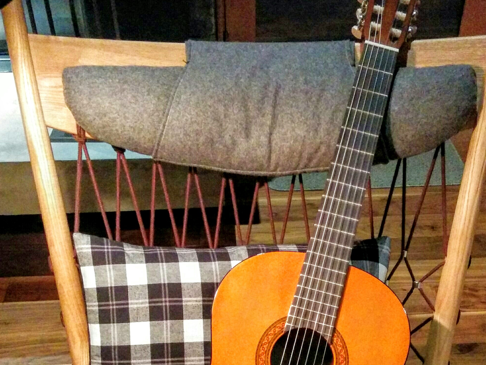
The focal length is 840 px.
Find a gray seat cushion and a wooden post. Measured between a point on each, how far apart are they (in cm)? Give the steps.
Gray seat cushion: at (261, 105), depth ~ 122.1 cm
Wooden post: at (462, 240), depth ~ 127.0 cm
Difference in the image plane ~ 35.6 cm
Depth difference = 127.0 - 122.1 = 4.9 cm
Total distance = sqrt(difference in the image plane**2 + depth difference**2) = sqrt(35.6**2 + 4.9**2) = 35.9 cm
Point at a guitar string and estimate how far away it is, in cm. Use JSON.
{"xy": [355, 195], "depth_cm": 122.9}
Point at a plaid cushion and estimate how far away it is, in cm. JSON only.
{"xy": [153, 347], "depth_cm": 127.8}
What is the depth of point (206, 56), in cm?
123.0
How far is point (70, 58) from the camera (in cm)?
123.0
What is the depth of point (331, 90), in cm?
122.1
